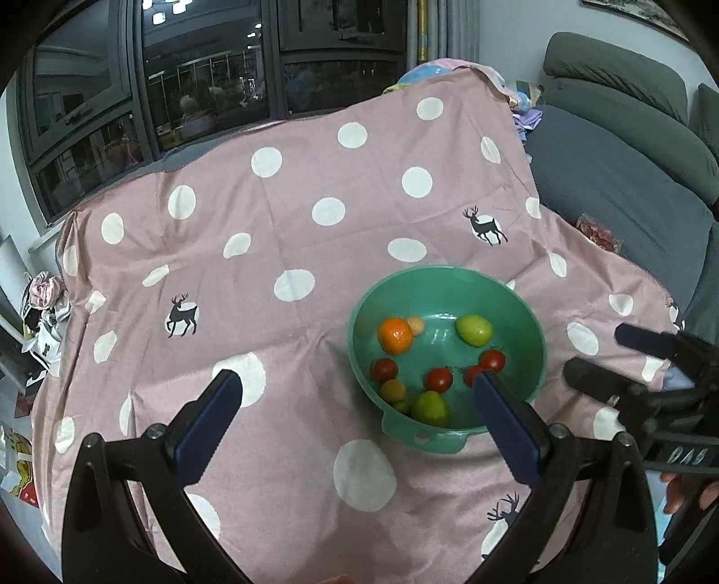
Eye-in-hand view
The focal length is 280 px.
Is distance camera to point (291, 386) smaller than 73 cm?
yes

